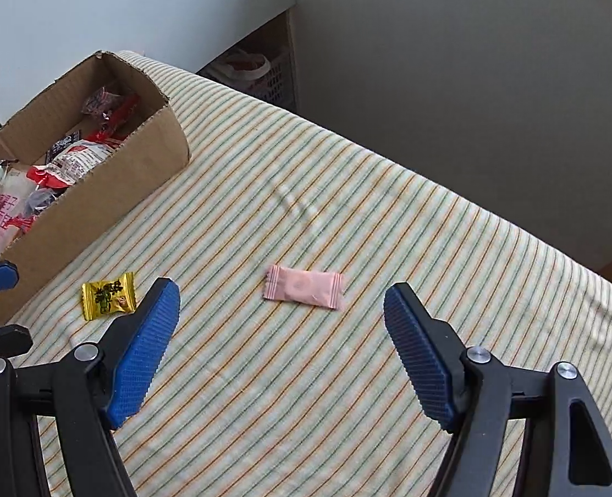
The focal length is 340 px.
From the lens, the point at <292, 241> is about 22.7 cm away.
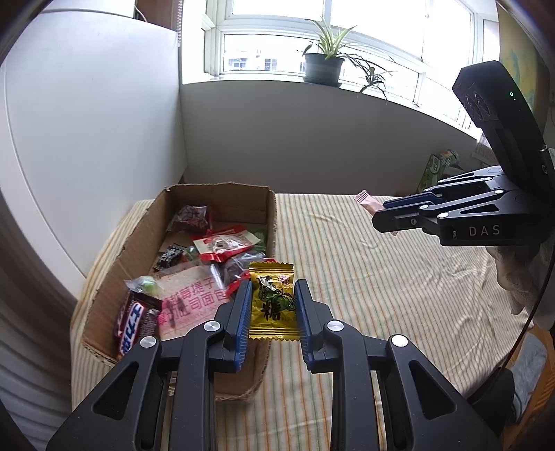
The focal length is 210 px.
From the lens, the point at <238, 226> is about 31.4 cm away.
